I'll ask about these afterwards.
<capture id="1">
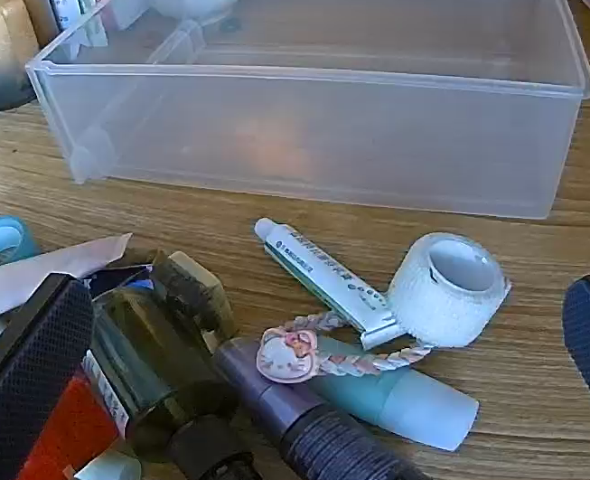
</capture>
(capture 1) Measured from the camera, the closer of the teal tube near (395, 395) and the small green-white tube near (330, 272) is the teal tube.
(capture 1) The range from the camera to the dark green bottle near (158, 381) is 16.6 cm.
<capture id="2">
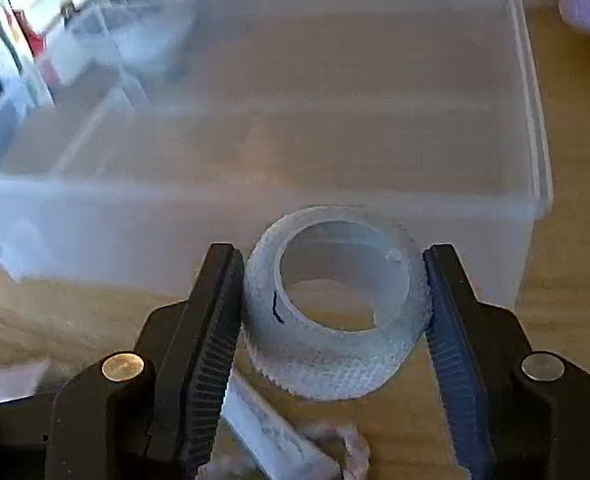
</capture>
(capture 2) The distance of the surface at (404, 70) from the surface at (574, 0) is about 10.4 cm.
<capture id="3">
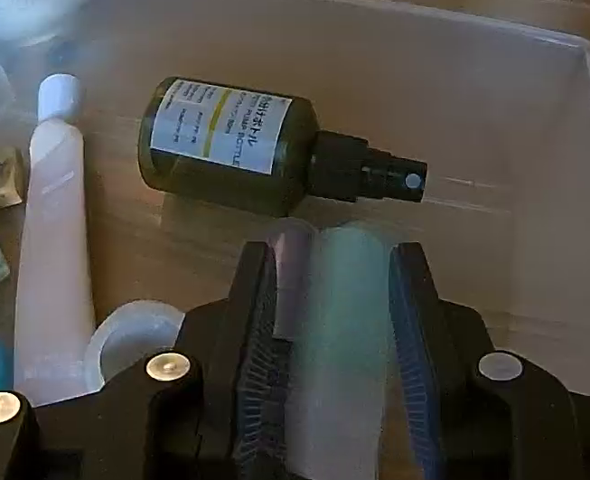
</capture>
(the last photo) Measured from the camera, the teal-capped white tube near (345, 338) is 15.2 cm away.
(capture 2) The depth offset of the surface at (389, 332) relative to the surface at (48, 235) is -12.8 cm.
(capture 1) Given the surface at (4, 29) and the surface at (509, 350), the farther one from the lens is the surface at (4, 29).
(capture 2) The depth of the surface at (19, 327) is 25.8 cm.
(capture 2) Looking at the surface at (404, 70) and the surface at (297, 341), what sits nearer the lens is the surface at (297, 341).
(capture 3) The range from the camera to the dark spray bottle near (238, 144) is 17.0 cm.
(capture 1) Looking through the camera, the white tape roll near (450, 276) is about 20.0 cm away.
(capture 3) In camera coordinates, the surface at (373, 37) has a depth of 16.3 cm.
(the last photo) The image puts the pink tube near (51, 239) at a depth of 18.1 cm.
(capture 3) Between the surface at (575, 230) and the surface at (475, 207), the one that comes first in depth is the surface at (575, 230).
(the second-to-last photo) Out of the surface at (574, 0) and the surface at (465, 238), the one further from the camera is the surface at (574, 0).
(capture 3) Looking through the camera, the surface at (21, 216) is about 20.0 cm away.
